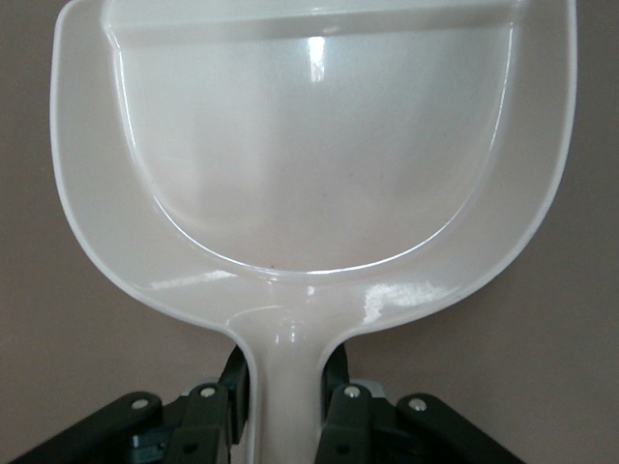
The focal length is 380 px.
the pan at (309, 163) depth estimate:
19.3 cm.
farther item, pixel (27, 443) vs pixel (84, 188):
Pixel (27, 443).
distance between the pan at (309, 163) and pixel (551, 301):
15.6 cm.
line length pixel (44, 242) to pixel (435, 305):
22.3 cm.
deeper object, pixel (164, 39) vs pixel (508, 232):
Pixel (164, 39).
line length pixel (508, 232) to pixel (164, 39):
19.4 cm.
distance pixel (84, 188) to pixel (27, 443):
17.5 cm.
